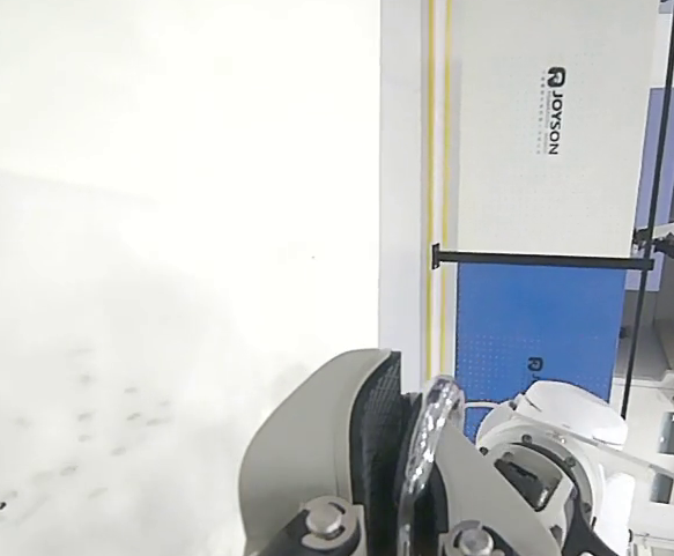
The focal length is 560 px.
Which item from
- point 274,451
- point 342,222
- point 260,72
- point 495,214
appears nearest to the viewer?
point 274,451

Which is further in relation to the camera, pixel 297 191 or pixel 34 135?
pixel 297 191

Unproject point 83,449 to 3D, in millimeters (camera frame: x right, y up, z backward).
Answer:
(-118, -79, -261)

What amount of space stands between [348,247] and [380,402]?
0.425 meters

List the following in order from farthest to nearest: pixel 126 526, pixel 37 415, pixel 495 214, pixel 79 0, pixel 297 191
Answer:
pixel 495 214 → pixel 297 191 → pixel 126 526 → pixel 79 0 → pixel 37 415

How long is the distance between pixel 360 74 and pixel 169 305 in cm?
31.1

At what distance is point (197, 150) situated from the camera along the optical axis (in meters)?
0.332

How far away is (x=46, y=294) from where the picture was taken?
0.246m

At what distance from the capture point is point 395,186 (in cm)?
266.6

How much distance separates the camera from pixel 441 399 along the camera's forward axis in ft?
0.380

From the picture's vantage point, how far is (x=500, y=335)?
304.4 centimetres

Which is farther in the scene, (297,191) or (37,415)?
(297,191)

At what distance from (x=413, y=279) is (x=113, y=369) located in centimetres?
281.2

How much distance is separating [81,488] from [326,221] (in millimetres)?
296

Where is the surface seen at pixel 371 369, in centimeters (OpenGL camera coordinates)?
(0.7, -1.9, -12.0)

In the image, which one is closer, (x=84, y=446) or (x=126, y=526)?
(x=84, y=446)

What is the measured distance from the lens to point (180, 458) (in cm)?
32.5

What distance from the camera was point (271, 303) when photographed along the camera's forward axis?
0.413 metres

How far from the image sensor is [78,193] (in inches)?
10.24

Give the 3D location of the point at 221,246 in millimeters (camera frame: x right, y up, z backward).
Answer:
(-68, 17, -355)

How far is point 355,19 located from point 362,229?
0.173 metres

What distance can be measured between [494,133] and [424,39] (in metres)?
0.540

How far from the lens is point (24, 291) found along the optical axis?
9.31 inches
